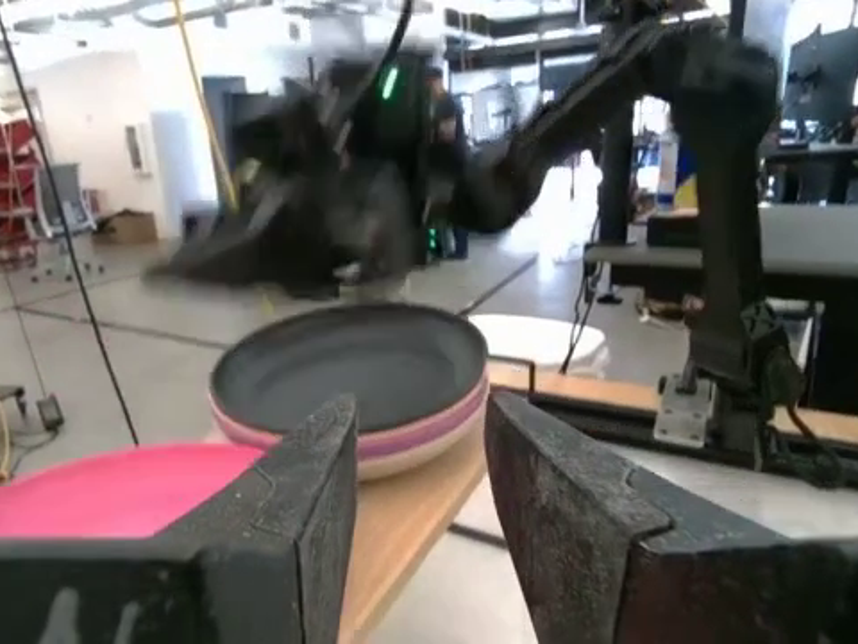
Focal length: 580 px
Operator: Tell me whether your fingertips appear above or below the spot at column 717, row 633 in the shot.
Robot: above
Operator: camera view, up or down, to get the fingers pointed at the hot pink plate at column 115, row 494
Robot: down
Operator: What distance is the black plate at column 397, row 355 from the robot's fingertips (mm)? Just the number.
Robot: 336
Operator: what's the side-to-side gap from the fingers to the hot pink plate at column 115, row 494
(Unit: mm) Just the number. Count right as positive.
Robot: -150
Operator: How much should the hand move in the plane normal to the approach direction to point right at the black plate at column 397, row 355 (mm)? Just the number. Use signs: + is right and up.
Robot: [8, -117]
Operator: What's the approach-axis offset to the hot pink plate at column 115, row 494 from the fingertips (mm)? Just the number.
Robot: 164
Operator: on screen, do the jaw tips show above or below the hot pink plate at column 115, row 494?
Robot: above
